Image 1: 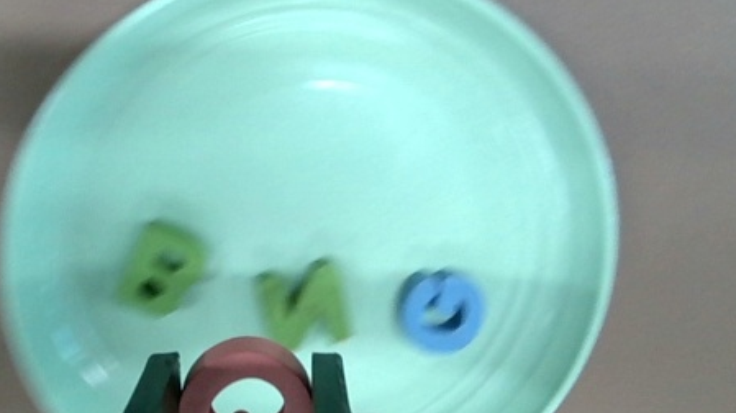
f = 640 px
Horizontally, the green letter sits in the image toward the left.
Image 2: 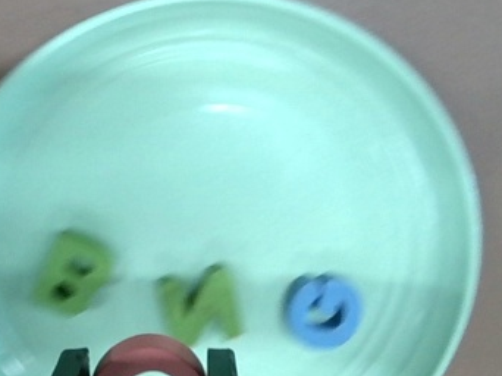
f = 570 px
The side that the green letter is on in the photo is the left.
